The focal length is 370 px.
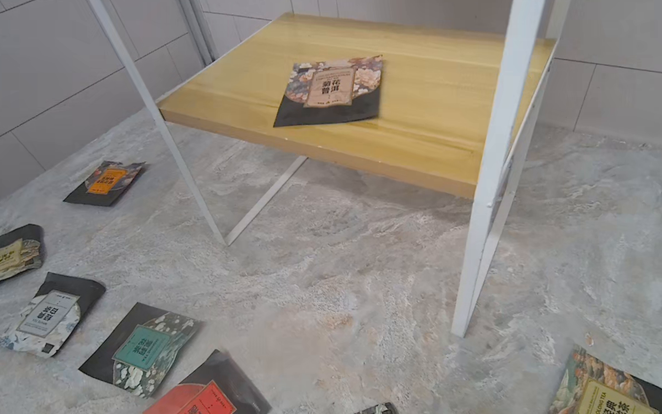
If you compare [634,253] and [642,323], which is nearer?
[642,323]

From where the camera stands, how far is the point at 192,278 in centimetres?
43.7

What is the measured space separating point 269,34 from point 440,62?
199mm

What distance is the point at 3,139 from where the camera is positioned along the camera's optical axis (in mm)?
674

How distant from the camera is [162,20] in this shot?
2.712 ft

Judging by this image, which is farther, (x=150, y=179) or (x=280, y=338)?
(x=150, y=179)

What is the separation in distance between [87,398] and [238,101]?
0.948 ft

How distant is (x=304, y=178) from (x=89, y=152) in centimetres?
40.3

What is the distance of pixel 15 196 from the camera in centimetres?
63.1

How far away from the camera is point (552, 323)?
0.310m

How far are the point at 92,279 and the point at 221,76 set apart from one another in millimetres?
277

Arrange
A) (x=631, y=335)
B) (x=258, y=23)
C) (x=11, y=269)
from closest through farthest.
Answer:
(x=631, y=335) → (x=11, y=269) → (x=258, y=23)

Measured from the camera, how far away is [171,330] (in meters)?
0.387

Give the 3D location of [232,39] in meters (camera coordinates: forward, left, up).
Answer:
(0.838, 0.192, 0.307)

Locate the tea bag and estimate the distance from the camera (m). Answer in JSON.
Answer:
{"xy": [331, 88], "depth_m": 0.325}

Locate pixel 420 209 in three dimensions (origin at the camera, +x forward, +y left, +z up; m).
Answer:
(0.446, -0.110, -0.005)

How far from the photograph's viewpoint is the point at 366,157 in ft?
0.818

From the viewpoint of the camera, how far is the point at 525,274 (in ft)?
1.153
